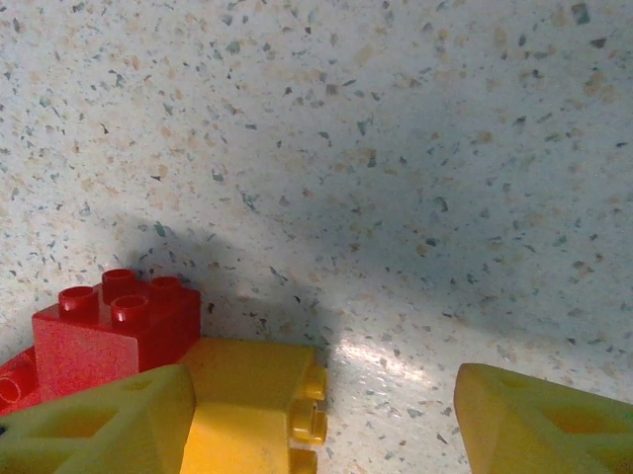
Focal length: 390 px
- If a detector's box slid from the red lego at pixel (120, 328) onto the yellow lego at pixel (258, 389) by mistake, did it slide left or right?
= right
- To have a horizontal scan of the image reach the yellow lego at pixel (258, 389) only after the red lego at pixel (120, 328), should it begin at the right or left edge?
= left
